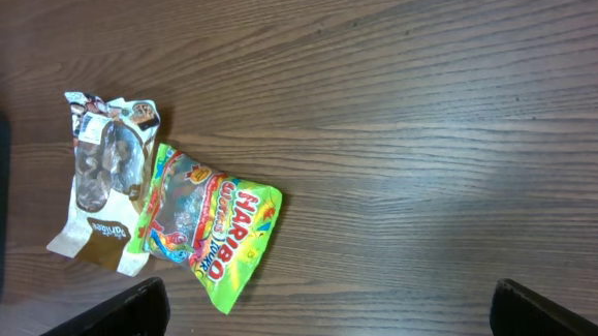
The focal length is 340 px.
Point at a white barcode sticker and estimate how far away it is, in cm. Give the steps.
Position in the image: (93, 124)
Opposite edges: (89, 142), (97, 115)
Size in pixels = √((97 - 89)² + (142 - 115)²) = 28 px
Real size ≈ 3.6 cm
Depth = focal length · real size / size in pixels = 340 · 3.6 / 28 = 43.7 cm
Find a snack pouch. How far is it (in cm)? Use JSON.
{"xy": [210, 214], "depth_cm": 37.5}
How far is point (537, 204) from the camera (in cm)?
28.6
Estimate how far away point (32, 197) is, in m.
0.532
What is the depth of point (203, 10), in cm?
41.6
